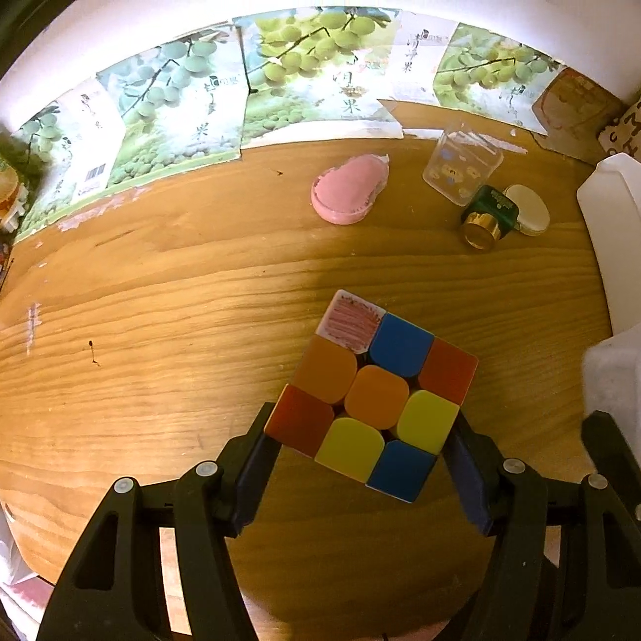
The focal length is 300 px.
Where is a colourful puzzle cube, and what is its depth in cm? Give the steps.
Position in the image: (374, 395)
Opposite edges: (336, 471), (411, 323)
Size in the image = √((411 - 336)² + (471 - 323)²) = 166 px
Actual size ≈ 5.3 cm
Distance = focal length · actual size / size in the image = 300 · 5.3 / 166 = 9.6 cm
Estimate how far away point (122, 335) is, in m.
0.188
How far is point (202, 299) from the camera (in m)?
0.201
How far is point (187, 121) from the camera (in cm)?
22.5
